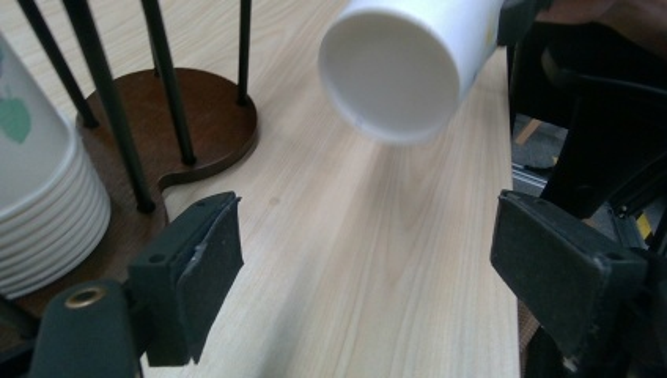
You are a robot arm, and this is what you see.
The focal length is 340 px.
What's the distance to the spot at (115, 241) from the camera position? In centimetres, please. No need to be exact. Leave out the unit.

16

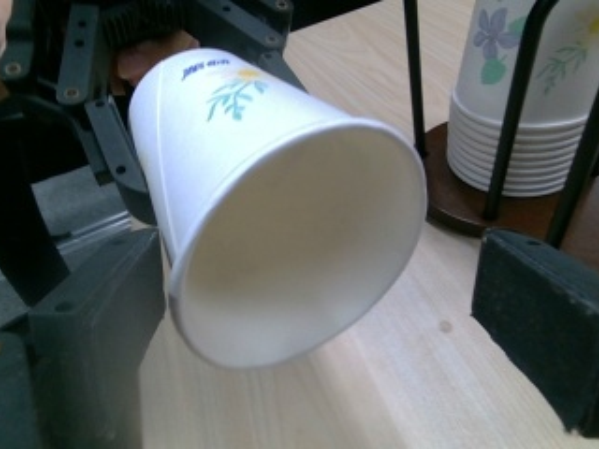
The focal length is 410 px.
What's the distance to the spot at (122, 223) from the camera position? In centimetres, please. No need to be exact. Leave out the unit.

138

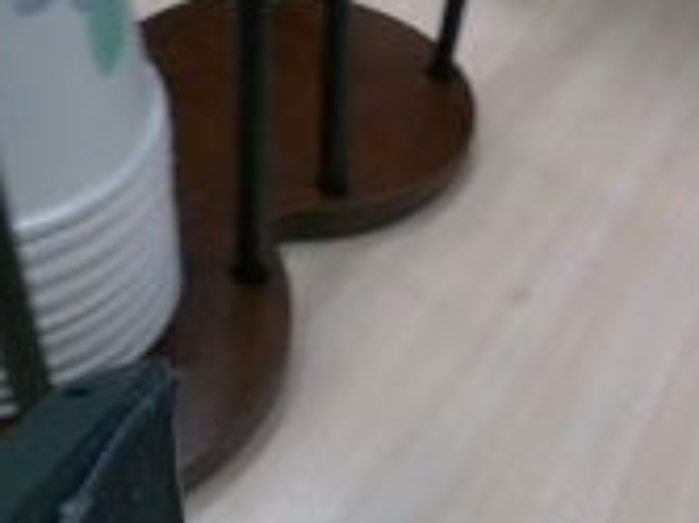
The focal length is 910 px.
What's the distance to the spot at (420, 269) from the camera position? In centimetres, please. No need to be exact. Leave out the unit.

23

